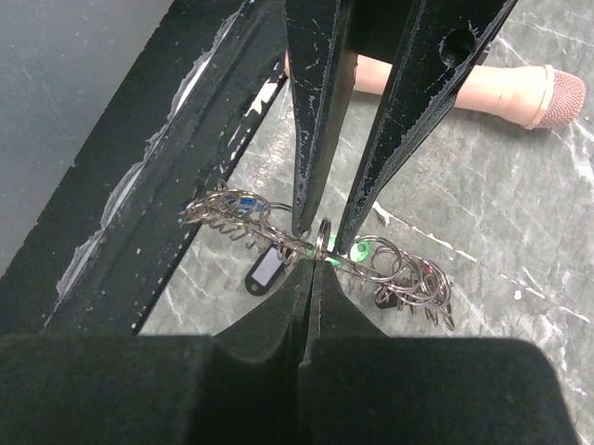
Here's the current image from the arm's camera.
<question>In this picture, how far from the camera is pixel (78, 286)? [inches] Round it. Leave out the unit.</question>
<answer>13</answer>
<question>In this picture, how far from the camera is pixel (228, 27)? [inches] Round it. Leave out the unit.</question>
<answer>14</answer>
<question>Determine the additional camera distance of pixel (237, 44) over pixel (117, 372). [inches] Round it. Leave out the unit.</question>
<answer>13</answer>
